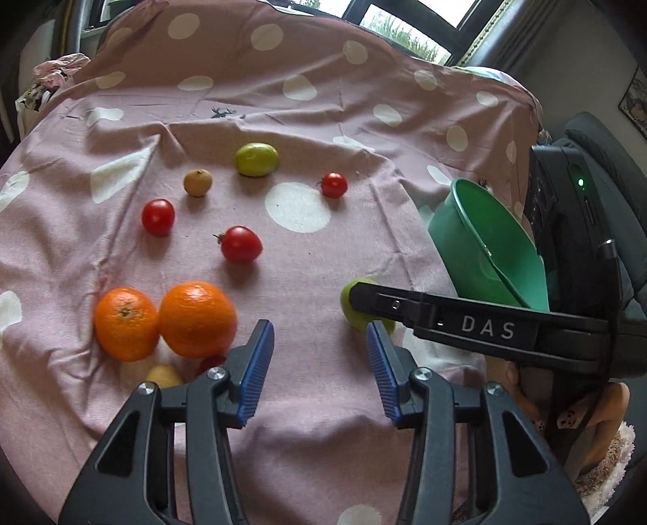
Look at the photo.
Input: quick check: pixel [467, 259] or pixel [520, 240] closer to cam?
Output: pixel [467, 259]
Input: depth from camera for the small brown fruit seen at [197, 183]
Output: 18.6 cm
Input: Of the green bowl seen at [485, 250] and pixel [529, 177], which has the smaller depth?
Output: the green bowl seen at [485, 250]
